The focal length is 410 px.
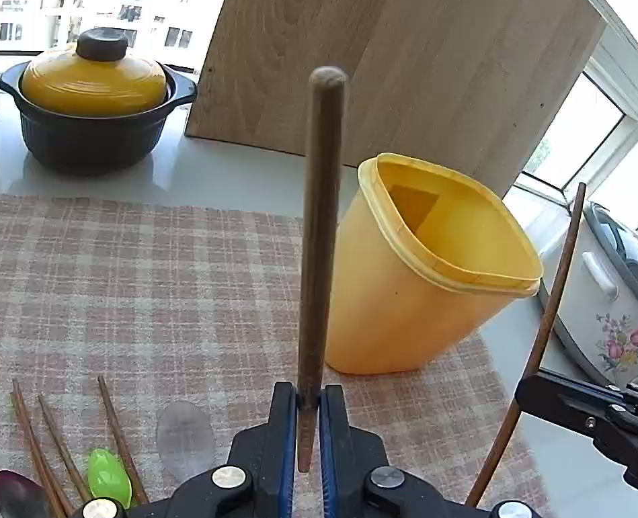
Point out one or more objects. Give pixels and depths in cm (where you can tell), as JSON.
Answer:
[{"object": "flowered rice cooker", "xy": [620, 297], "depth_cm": 40.6}, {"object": "clear spoon", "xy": [186, 435]}, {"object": "yellow lid", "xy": [95, 109], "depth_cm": 29.6}, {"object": "green spoon", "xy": [110, 475], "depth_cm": 19.0}, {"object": "bin", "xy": [430, 264], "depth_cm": 22.1}, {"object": "metal spoon", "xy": [21, 504], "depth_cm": 15.0}]

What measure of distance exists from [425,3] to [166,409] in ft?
1.629

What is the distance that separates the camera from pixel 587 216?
0.470 metres

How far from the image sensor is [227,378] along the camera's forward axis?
0.275 m

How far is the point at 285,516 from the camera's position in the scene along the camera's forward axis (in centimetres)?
6.9

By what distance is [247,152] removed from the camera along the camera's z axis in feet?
1.579

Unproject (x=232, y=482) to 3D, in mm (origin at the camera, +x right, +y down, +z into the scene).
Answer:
(-17, 44, 73)

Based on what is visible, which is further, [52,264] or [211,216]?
[211,216]

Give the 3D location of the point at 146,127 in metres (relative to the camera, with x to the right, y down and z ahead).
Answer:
(-0.153, -0.120, 0.336)

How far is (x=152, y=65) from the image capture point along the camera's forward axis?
360 mm

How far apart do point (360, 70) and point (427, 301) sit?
33.7 cm

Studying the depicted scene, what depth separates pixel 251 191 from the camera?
0.430m

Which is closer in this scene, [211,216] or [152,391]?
[152,391]

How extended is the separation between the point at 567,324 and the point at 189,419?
1.548 feet

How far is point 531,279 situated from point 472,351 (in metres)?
0.172

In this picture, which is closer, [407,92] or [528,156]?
[407,92]

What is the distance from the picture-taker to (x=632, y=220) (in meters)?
1.242

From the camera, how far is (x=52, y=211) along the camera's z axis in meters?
0.299
